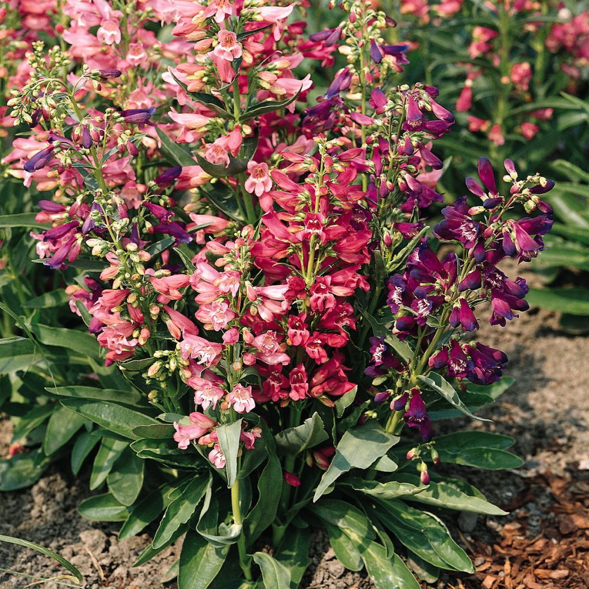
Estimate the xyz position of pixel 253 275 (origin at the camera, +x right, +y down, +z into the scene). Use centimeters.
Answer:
(-15, -7, 284)

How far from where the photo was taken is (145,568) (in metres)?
3.06

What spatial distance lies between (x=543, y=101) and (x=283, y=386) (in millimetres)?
2905

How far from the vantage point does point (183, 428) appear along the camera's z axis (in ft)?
8.27

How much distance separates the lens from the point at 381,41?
2826 millimetres

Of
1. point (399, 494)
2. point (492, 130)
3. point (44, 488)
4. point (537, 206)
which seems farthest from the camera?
point (492, 130)

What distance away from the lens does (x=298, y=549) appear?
9.61ft

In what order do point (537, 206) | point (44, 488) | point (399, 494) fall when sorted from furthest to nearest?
point (44, 488) > point (399, 494) > point (537, 206)

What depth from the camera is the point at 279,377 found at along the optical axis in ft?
8.53

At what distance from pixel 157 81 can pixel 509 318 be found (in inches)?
67.9

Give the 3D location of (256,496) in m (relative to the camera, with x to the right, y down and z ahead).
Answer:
(-0.15, 0.79, 3.05)

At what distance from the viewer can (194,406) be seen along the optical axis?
2.94 meters

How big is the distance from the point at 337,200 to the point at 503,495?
1742 mm

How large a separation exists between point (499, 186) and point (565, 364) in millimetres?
1291

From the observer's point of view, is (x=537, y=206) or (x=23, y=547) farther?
(x=23, y=547)

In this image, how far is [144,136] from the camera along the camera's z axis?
2799mm

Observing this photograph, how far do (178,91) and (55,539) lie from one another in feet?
6.10

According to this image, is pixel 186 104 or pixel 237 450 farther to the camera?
pixel 186 104

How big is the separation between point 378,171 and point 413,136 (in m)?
0.17

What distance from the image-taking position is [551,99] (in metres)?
4.71

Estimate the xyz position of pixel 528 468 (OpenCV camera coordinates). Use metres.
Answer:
(1.09, 0.81, 3.63)

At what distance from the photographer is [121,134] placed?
100 inches
